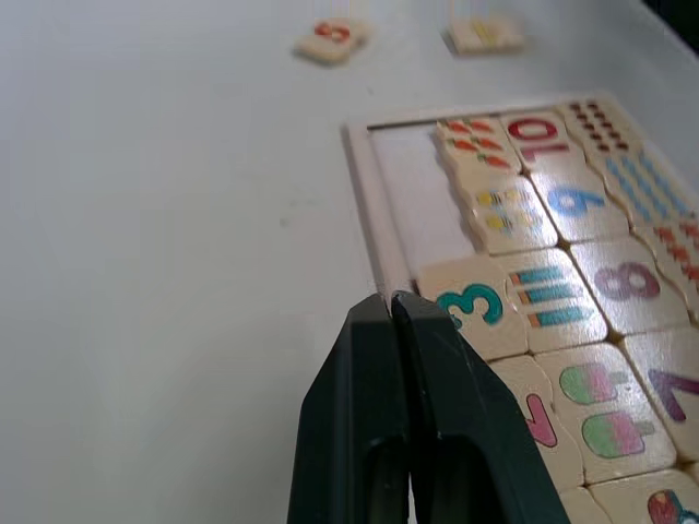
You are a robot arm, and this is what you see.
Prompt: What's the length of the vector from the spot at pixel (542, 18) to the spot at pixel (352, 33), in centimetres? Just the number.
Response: 11.6

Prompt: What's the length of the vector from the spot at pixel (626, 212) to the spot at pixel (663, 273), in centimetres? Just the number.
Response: 2.9

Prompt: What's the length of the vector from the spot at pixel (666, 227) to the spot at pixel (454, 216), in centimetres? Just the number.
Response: 8.0

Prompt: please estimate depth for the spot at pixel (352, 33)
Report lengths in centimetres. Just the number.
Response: 23.8

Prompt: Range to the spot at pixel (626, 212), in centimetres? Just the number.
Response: 16.4

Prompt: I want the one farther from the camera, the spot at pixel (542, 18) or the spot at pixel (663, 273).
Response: spot at pixel (542, 18)

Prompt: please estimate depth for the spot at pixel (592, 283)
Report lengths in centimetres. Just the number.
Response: 14.4

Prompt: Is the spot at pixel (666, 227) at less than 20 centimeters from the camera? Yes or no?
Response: Yes.

